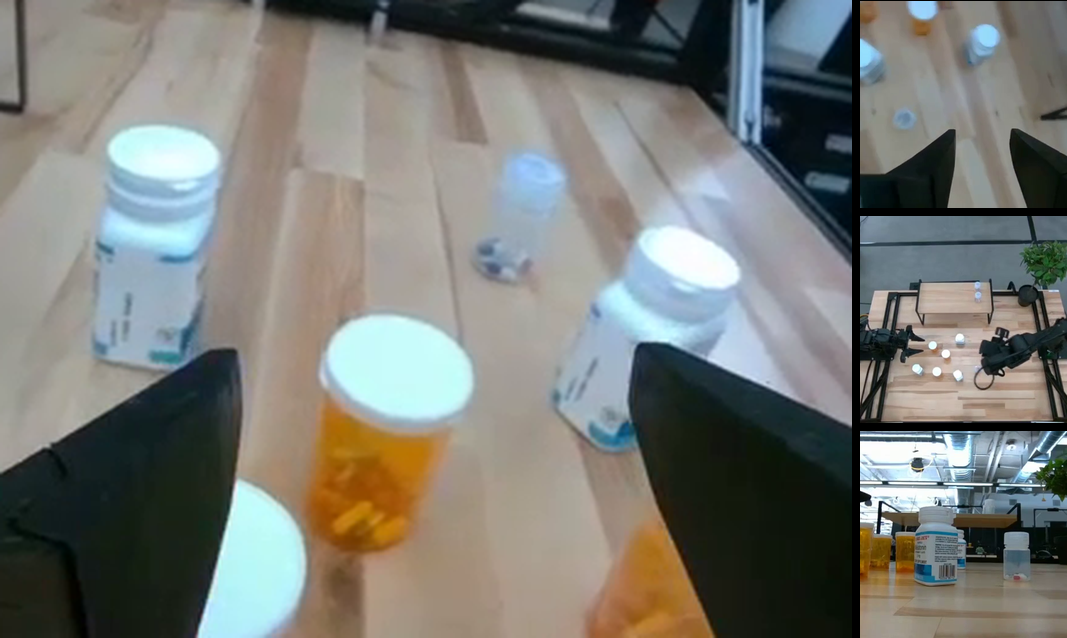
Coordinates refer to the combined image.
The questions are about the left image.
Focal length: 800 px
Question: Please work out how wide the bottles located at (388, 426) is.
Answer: approx. 3.7 cm

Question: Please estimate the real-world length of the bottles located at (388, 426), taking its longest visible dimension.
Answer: approx. 7.7 cm

